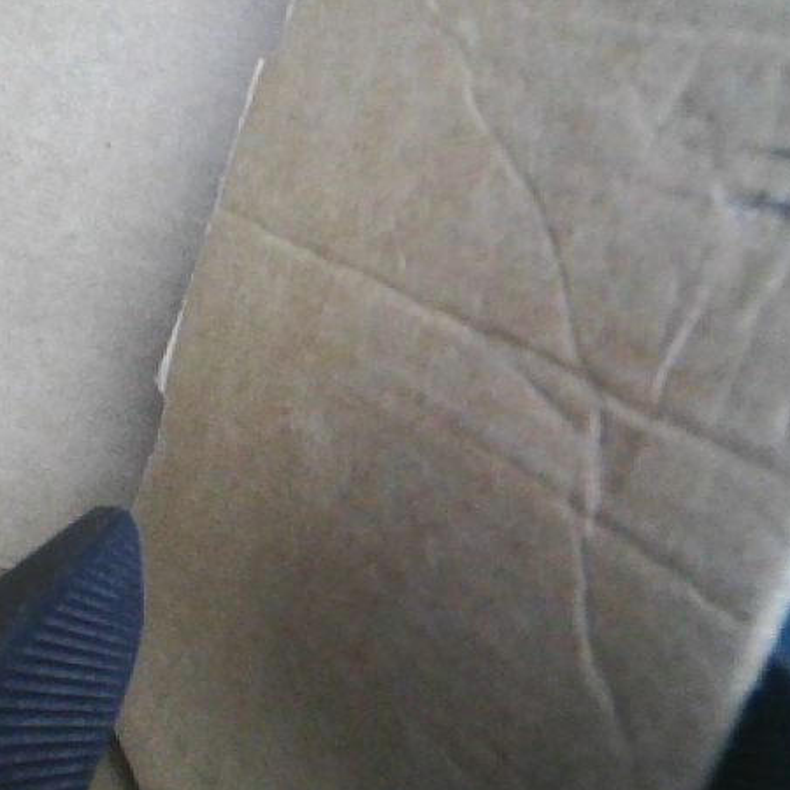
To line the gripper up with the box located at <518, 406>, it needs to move 1.5cm right.
